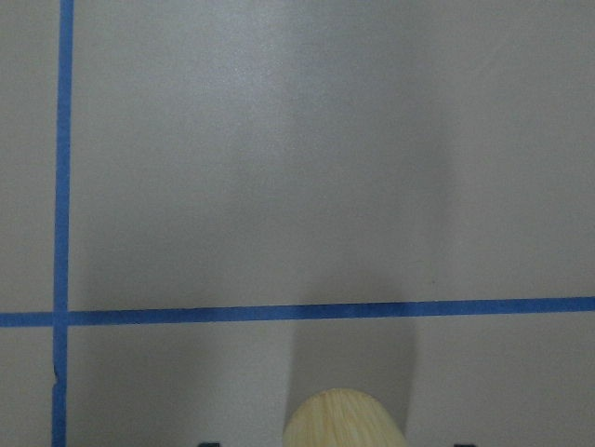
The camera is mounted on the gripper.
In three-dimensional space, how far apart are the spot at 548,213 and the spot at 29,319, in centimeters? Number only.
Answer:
37.6
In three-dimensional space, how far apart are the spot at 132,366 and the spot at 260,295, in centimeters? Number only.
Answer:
10.2
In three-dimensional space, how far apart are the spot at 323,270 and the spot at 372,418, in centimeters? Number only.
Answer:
10.0
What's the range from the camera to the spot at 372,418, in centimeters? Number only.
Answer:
25.0
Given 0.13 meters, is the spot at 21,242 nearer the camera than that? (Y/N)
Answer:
N
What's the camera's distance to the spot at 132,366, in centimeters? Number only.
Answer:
30.0
